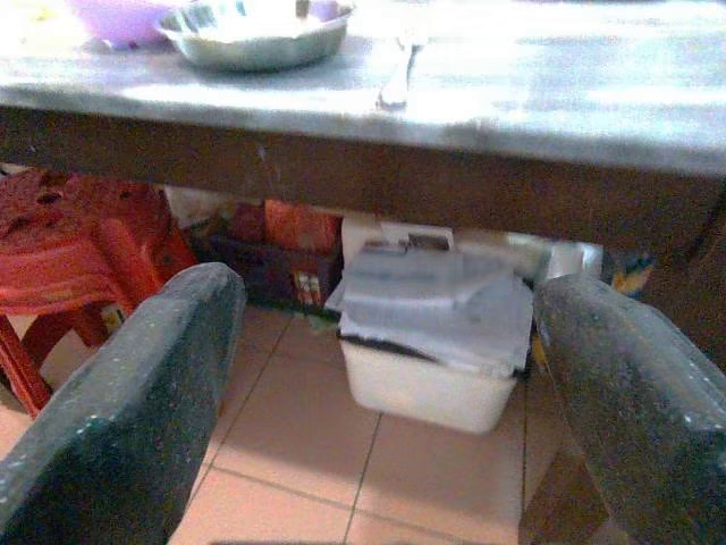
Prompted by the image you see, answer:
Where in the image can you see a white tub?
[431, 387]

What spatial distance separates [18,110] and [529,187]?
0.42 meters

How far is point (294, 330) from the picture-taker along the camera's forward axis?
1112 mm

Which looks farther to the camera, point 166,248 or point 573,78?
point 166,248

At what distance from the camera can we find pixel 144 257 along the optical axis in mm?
693

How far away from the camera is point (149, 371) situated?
0.202 feet

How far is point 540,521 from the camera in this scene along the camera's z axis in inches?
25.21

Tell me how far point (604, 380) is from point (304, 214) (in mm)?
942

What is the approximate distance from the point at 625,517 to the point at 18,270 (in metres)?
0.73

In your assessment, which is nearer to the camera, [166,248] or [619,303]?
[619,303]

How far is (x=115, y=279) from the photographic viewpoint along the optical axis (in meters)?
0.68

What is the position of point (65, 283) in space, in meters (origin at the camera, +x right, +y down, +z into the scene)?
(-0.417, 0.026, 0.636)

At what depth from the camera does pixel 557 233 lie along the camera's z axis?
328 millimetres

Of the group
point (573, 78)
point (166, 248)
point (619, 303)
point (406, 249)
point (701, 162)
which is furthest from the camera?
point (406, 249)

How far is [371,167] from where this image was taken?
0.34 metres

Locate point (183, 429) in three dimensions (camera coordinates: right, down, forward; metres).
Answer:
(-0.027, 0.025, 0.069)

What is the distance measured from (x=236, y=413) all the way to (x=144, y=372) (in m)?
0.95

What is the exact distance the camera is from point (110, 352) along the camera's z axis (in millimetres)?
64
